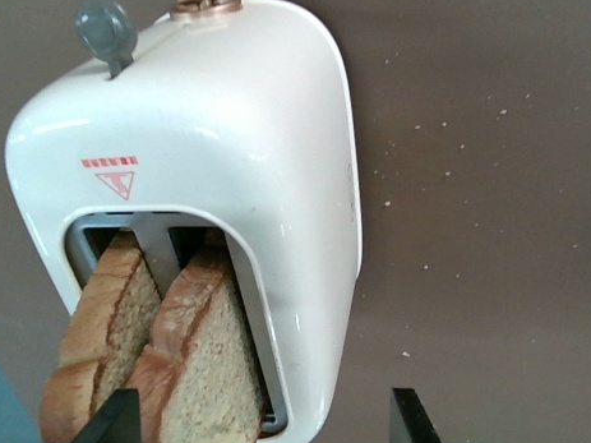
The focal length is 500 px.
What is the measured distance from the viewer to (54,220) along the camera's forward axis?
0.689 ft

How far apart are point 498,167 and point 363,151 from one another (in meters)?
0.091

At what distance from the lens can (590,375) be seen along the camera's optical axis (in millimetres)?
413

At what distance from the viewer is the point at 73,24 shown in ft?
1.085

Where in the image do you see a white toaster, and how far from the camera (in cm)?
(217, 160), 17.7 cm

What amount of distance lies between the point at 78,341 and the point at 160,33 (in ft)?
0.484

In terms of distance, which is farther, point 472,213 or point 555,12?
point 472,213

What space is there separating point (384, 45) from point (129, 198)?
18.7cm

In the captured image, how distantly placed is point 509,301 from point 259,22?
28.4 cm

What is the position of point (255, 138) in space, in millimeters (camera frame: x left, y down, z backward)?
(14, -30, -178)

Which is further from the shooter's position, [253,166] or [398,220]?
[398,220]

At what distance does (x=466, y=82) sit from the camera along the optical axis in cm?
30.2

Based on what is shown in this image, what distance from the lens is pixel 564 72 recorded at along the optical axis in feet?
0.944

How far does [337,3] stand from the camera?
0.291 meters

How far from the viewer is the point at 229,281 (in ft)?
0.713

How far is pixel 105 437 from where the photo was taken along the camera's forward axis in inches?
4.99

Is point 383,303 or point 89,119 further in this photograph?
point 383,303

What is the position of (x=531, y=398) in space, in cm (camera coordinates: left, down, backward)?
(-21.2, 15.9, -44.2)
